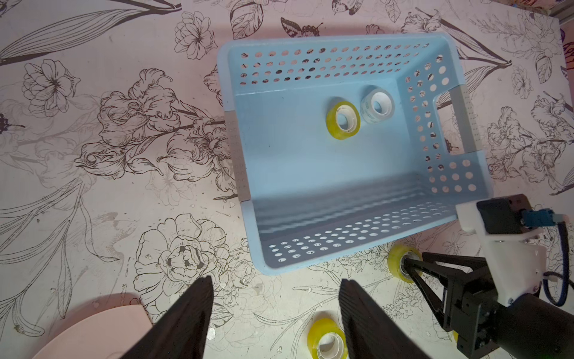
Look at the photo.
The straight-line distance between the colourless roll at (x=377, y=105) and the storage box at (x=310, y=62) is 13.7 centimetres.
Of the colourless roll at (x=377, y=105) and the storage box at (x=310, y=62), the more distant from the viewpoint is the colourless roll.
Along the camera's viewing axis, the surface at (x=369, y=129) is 30.5 centimetres out.
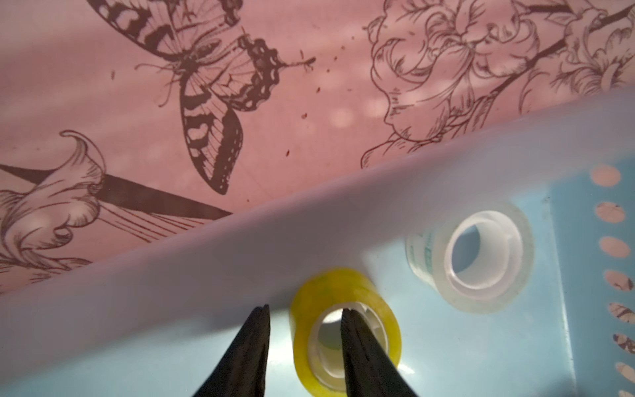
The straight-line distance between the surface at (x=486, y=344) and the surface at (x=378, y=318) is 7.0 centimetres.
Along the camera's viewing axis, the colourless roll at (x=426, y=253) is 9.2 centimetres out.
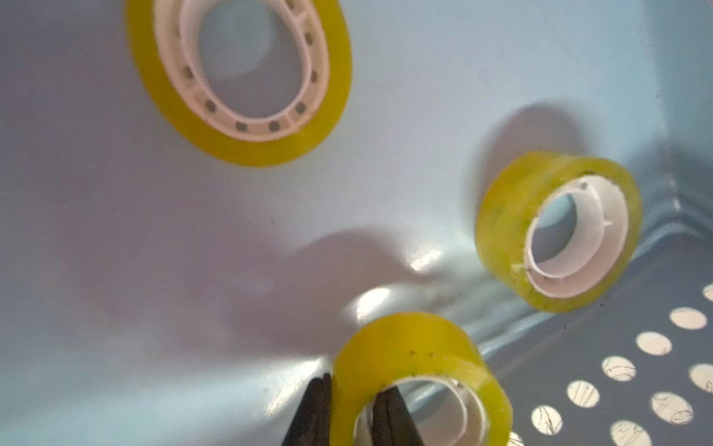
The straight-line distance between the surface at (x=225, y=11) and the surface at (x=292, y=340) is 8.7 centimetres.
Along the camera's viewing axis, the surface at (x=701, y=234) is 11.8 centimetres out.
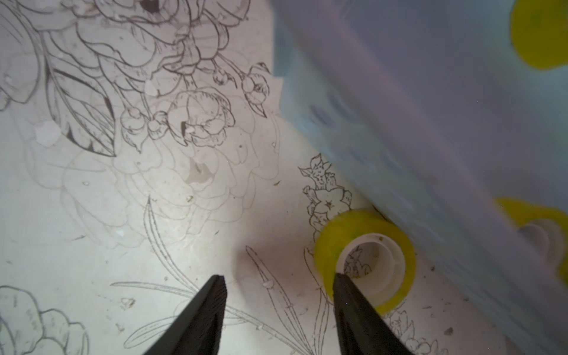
The straight-line distance between the surface at (x=288, y=310) and the sixth roll at (x=347, y=224) is 5.8 centimetres.
Along the camera's viewing axis, the sixth roll at (x=347, y=224) is 10.7 centimetres out.
